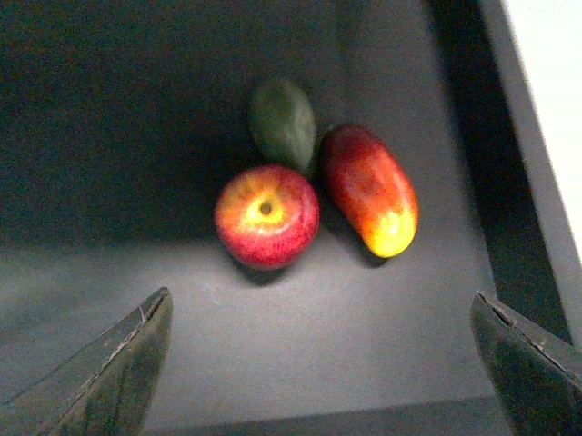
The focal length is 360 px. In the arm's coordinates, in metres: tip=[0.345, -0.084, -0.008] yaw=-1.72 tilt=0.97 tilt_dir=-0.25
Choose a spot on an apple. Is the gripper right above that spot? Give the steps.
Apple: at (266, 215)
Going straight down, the gripper lands at: (262, 360)
Gap right in the picture: about -0.006 m
Gap up in the picture: about 0.092 m
Picture right, in the arm's axes = (cos(yaw), sin(yaw)) = (cos(-1.72), sin(-1.72)) = (-0.149, -0.989)
Picture up, in the arm's axes = (-sin(yaw), cos(yaw)) = (0.989, -0.149)
Move = gap right * picture right + gap up * picture up = -0.006 * (-0.149, -0.989) + 0.092 * (0.989, -0.149) = (0.092, -0.008) m
New position = tip + move = (0.345, -0.084) + (0.092, -0.008) = (0.437, -0.092) m
Distance to move = sqrt(0.092^2 + (-0.008)^2) = 0.092 m
Lined up (within 0.02 m)? 0.092 >= 0.02, so no
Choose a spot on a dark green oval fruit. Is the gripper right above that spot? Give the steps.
Dark green oval fruit: at (283, 122)
Going straight down, the gripper lands at: (262, 360)
Gap right in the picture: about 0.005 m
Gap up in the picture: about 0.182 m
Picture right, in the arm's axes = (cos(yaw), sin(yaw)) = (cos(-1.72), sin(-1.72)) = (-0.149, -0.989)
Picture up, in the arm's axes = (-sin(yaw), cos(yaw)) = (0.989, -0.149)
Move = gap right * picture right + gap up * picture up = 0.005 * (-0.149, -0.989) + 0.182 * (0.989, -0.149) = (0.179, -0.032) m
New position = tip + move = (0.345, -0.084) + (0.179, -0.032) = (0.524, -0.116) m
Distance to move = sqrt(0.179^2 + (-0.032)^2) = 0.182 m
Lined up (within 0.02 m)? 0.182 >= 0.02, so no
